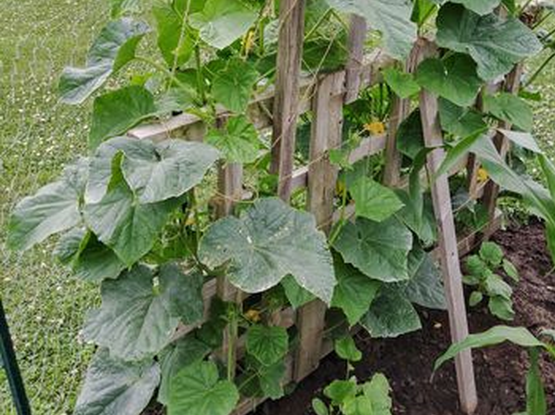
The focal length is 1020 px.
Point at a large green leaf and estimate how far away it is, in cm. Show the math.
Pixel: (270, 249)
Edges: (205, 235), (330, 262)
Apparent size = √((330 - 205)² + (262 - 235)²) = 128 px
True size ≈ 23.0 cm
Distance = focal length × true size / apparent size = 1020 × 23.0 / 128 = 183.3 cm
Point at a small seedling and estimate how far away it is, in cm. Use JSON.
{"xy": [349, 407], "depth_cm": 211.8}
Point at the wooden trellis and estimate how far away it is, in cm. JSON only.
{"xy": [359, 62], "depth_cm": 207.8}
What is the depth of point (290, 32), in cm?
190.9
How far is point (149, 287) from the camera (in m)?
1.853
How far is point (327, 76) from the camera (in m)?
2.038
